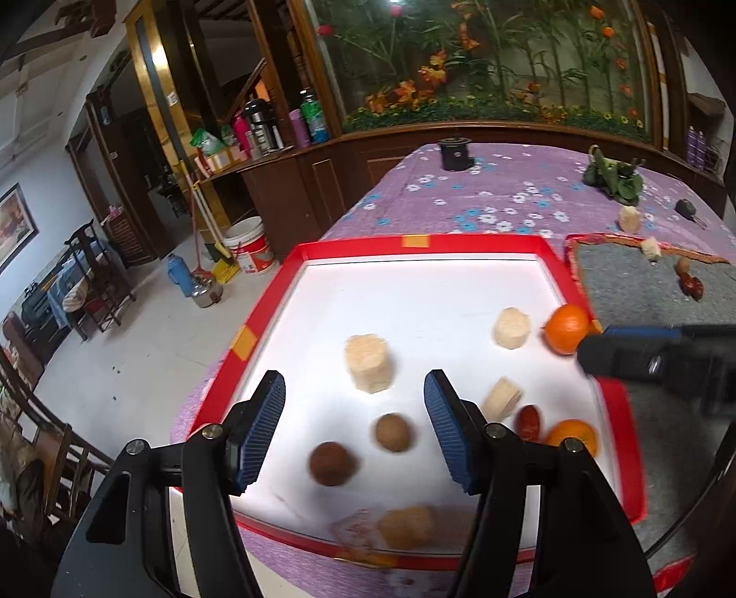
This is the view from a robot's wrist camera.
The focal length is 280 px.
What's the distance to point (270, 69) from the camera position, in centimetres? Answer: The depth is 112.6 cm.
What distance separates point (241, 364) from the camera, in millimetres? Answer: Its depth is about 204 mm.
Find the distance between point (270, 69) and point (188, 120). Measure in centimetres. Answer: Roughly 76.6 cm in a straight line.
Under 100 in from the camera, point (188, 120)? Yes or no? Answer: yes
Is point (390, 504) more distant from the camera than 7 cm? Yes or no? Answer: yes
